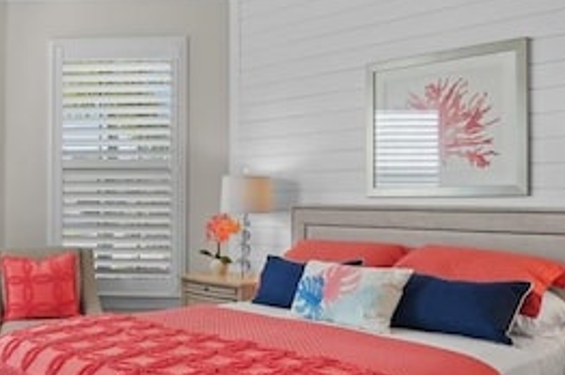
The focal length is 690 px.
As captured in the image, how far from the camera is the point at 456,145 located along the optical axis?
3.97 metres

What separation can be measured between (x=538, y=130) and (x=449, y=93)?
0.50 meters

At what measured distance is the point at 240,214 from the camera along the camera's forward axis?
475 centimetres

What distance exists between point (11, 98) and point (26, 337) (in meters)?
2.85

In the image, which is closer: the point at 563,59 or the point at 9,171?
the point at 563,59

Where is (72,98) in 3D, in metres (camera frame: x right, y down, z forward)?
(-1.54, -0.66, 4.91)

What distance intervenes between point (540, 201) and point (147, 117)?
2.60 metres

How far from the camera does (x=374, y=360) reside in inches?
97.2

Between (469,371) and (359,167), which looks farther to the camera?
(359,167)

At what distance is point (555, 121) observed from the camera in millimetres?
3666

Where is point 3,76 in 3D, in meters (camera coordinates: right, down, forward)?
(-2.07, -0.83, 4.87)

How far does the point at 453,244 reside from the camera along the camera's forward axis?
3844mm

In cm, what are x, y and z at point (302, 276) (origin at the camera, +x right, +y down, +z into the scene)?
(8, 44, 348)

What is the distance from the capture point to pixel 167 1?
4.99 m

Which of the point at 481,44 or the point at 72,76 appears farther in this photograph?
the point at 72,76

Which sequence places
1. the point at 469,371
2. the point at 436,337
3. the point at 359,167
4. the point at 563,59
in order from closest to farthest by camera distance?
the point at 469,371
the point at 436,337
the point at 563,59
the point at 359,167

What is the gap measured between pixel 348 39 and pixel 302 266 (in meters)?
1.51

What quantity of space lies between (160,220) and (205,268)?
473 millimetres

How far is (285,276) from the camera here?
3.66m

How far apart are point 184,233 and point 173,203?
0.76 ft

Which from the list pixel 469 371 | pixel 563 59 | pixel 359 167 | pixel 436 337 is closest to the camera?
pixel 469 371

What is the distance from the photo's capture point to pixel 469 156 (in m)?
3.92

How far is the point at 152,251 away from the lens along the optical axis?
4.94 metres
